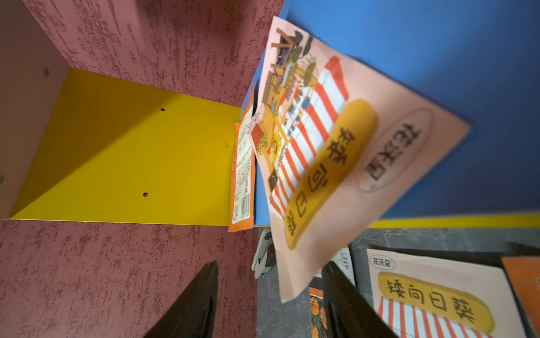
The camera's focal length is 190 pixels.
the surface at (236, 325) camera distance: 57.2 centimetres
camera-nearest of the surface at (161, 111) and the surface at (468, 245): The surface at (468, 245)
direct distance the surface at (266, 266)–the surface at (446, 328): 36.0 centimetres
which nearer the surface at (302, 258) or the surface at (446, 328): The surface at (302, 258)
